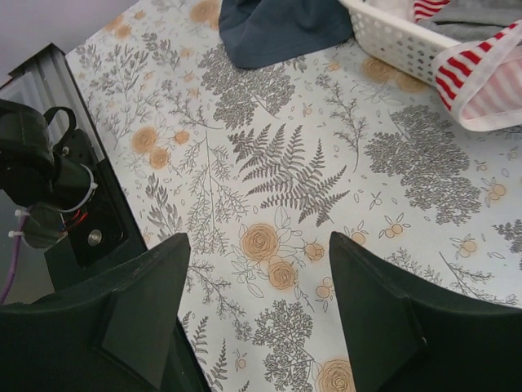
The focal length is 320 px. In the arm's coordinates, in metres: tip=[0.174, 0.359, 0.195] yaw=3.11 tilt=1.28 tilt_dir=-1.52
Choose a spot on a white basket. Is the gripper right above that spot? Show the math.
White basket: pixel (394, 40)
Where the gripper would land: (310, 287)
Error right in the image ~ 0.101 m
Error up in the image ~ 0.213 m
Image right, in the arm's axes = (cos(yaw), sin(yaw)) = (cos(3.11), sin(3.11)) = (-1.000, 0.032)
Image up, in the arm's axes = (-sin(yaw), cos(yaw)) = (-0.032, -1.000)
Move = error right * image right + error up * image up = 0.101 * (-1.000, 0.032) + 0.213 * (-0.032, -1.000) = (-0.108, -0.210) m
Target = tip + move = (0.174, 0.359) + (-0.108, -0.210) = (0.066, 0.149) m
Length of the move = sqrt((-0.108)**2 + (-0.210)**2) = 0.236 m
Lined up (within 0.02 m)? 0.236 >= 0.02, so no
